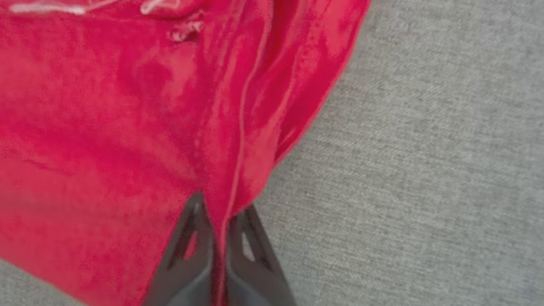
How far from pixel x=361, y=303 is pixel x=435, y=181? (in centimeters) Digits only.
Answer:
4.6
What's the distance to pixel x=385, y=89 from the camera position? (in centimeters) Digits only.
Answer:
14.7
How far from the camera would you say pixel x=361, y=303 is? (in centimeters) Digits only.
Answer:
14.3
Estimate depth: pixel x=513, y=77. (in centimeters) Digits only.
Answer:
14.8
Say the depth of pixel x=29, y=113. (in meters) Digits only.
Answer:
0.142
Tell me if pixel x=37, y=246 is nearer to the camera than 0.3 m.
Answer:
Yes
